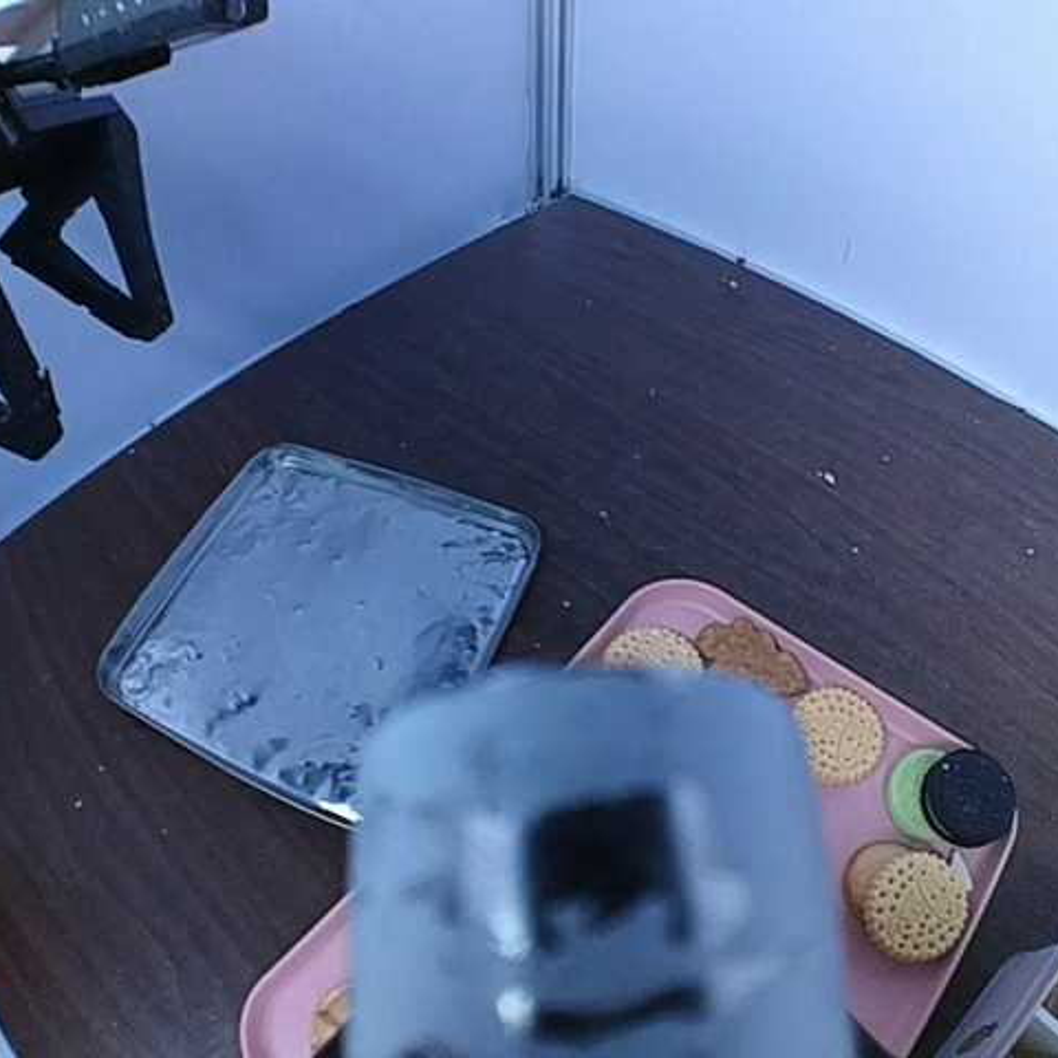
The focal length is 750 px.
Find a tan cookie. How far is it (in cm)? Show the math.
Pixel: (739, 649)
Endpoints: (702, 631), (806, 674)
Size in the image = √((806 - 702)² + (674 - 631)²) = 113 px
Actual size ≈ 5.4 cm
Depth = focal length × actual size / size in the image = 750 × 5.4 / 113 = 35.8 cm
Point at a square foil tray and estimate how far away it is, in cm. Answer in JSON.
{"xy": [338, 589], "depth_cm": 37.1}
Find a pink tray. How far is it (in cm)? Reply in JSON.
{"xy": [895, 997], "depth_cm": 24.8}
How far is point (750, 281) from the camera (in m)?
0.581
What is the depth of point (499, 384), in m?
0.482
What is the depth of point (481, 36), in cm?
54.1
